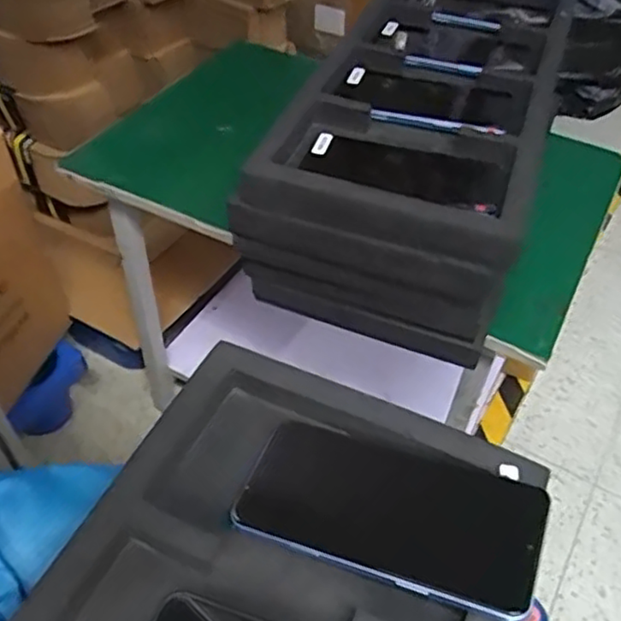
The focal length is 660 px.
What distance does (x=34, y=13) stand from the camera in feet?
3.203

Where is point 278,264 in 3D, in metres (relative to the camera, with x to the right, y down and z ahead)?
(-0.028, -0.040, 0.584)

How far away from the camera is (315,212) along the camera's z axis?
52.1 centimetres

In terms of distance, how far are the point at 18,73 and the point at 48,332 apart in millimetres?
399

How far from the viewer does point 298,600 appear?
35.0cm

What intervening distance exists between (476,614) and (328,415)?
143 mm

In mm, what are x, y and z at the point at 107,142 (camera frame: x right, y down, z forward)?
(-271, -224, 887)

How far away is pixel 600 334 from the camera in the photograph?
1286 mm

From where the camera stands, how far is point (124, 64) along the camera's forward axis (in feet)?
3.700

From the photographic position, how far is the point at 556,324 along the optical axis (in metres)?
0.637

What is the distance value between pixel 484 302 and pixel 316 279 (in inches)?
5.85

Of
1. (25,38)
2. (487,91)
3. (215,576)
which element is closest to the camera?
(215,576)

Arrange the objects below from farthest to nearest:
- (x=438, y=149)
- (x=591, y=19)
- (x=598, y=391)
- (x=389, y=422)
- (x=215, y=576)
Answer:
(x=591, y=19) > (x=598, y=391) > (x=438, y=149) > (x=389, y=422) > (x=215, y=576)

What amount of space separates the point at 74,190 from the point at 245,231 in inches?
28.27

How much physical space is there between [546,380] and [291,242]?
800 mm

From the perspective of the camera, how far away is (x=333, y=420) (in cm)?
41.1

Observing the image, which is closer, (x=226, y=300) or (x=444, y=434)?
(x=444, y=434)

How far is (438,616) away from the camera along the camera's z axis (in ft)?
1.124

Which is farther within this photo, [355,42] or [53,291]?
[53,291]

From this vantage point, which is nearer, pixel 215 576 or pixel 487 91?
pixel 215 576

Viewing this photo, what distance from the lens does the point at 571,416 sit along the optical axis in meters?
1.145

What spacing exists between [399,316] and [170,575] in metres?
0.300

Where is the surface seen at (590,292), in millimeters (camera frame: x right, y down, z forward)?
(578, -37, 1354)
